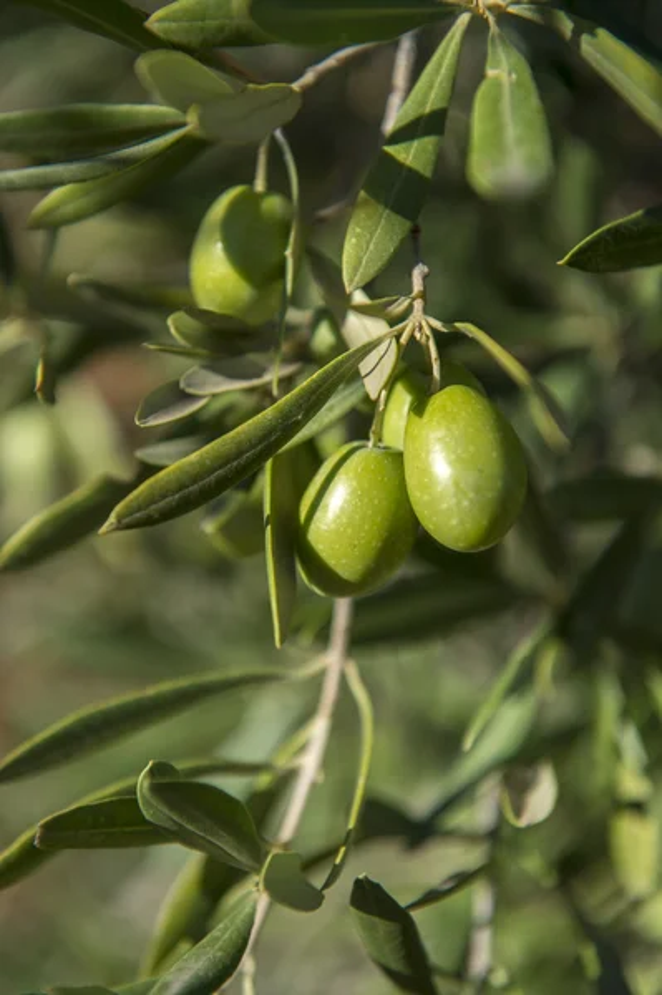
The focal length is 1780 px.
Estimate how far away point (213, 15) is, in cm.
24.8
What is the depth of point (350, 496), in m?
0.245
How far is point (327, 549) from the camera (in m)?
0.249
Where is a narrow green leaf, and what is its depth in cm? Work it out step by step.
Pixel: (233, 451)
Edge pixels: (107, 531), (392, 332)
Apparent size = √((392 - 107)² + (531 - 332)²) = 348 px
Physical size ≈ 4.6 cm
Depth = focal length × physical size / apparent size = 1780 × 4.6 / 348 = 23.5 cm
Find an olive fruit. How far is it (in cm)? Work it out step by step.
Pixel: (463, 468)
Edge pixels: (447, 387), (478, 549)
Apparent size = √((478 - 447)² + (549 - 387)²) = 165 px
Physical size ≈ 2.2 cm
Depth = focal length × physical size / apparent size = 1780 × 2.2 / 165 = 23.7 cm
